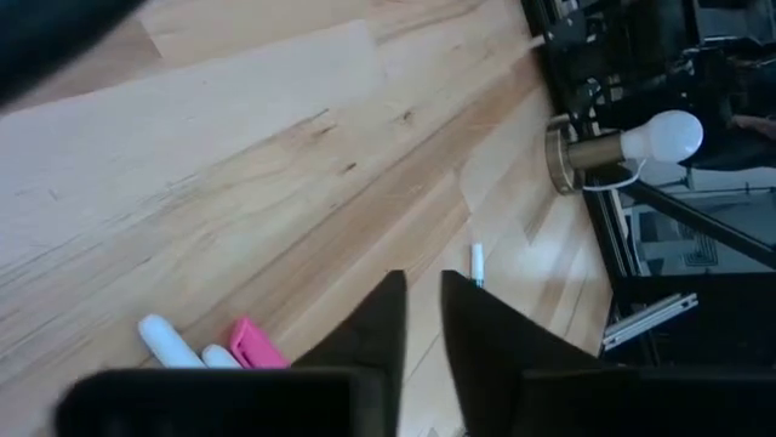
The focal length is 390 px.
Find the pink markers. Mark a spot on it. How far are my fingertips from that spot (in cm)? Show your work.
Where the fingertips would meet: pixel (426, 290), depth ≈ 11.0 cm
Pink markers: pixel (261, 348), depth ≈ 18.0 cm
Forward = object depth - fingertip depth = 18.0 - 11.0 = 7.0 cm
Right of the fingertips ≈ -6.9 cm
Down from the fingertips ≈ 3.9 cm
Straight-line distance = sqrt(forward^2 + right^2 + down^2) = sqrt(7.0^2 + (-6.9)^2 + 3.9^2) = 10.6 cm
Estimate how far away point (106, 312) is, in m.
0.146
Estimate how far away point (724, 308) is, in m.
0.541
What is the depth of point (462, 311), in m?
0.083
